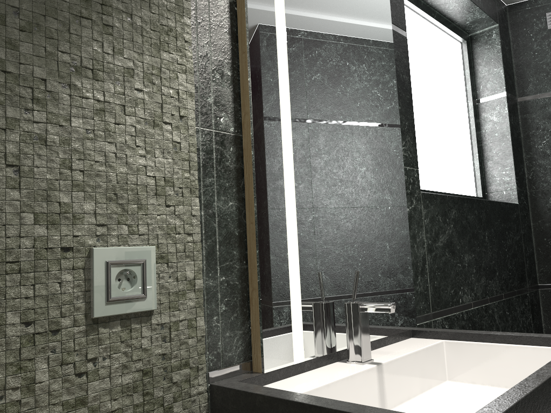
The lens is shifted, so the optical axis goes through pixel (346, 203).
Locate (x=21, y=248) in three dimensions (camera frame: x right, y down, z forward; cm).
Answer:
(-55, 8, 79)

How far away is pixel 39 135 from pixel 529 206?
254cm

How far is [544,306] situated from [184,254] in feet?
7.56

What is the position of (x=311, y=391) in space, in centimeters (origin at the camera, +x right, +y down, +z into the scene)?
(-8, 41, 103)

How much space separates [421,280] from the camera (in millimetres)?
1760

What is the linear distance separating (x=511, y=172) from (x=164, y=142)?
214 centimetres

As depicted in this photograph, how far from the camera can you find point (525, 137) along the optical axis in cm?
282

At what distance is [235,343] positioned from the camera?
110 centimetres

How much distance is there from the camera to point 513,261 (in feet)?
8.13

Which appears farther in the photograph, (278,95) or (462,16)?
(462,16)

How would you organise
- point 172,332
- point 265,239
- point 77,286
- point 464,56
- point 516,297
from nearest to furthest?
point 77,286
point 172,332
point 265,239
point 516,297
point 464,56

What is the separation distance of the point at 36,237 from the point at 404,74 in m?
1.41

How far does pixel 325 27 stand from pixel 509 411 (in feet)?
3.78

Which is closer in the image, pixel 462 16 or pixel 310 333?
pixel 310 333

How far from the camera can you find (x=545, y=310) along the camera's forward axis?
271 cm

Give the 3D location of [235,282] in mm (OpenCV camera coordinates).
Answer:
(-263, 190, 1122)

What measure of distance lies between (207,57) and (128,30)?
194 millimetres

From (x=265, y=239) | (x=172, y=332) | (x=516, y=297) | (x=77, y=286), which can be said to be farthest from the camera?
(x=516, y=297)

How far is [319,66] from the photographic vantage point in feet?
4.55

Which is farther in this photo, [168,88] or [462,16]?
[462,16]

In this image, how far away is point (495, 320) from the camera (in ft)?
7.28

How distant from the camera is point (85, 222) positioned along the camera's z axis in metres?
0.88

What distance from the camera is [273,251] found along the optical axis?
116 centimetres
